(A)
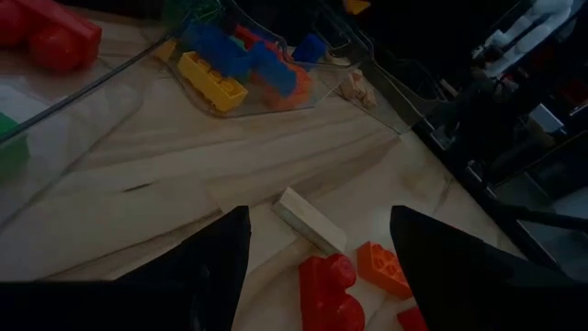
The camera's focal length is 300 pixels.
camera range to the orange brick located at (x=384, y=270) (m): 0.29
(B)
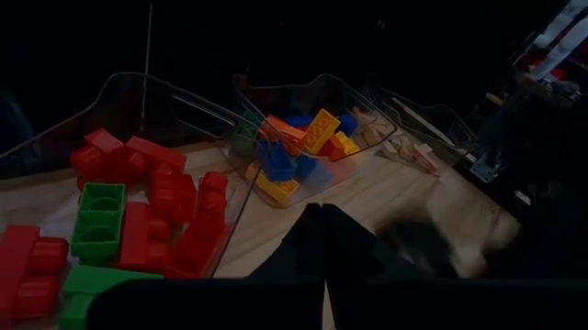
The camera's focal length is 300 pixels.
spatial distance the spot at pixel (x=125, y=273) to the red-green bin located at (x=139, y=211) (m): 0.07
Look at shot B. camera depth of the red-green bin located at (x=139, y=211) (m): 0.28
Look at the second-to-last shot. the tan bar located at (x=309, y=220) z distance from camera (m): 0.28
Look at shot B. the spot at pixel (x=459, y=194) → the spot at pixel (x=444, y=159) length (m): 0.14
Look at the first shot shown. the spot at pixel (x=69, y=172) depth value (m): 0.19
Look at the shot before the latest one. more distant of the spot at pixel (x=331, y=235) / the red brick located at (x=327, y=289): spot at pixel (x=331, y=235)
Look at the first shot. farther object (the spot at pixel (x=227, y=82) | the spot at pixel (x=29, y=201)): spot at pixel (x=227, y=82)
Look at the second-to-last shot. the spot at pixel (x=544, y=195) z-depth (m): 4.26
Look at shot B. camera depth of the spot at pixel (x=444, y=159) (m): 0.78
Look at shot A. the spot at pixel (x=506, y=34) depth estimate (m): 2.46
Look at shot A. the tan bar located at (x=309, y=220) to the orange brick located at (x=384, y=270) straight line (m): 0.09
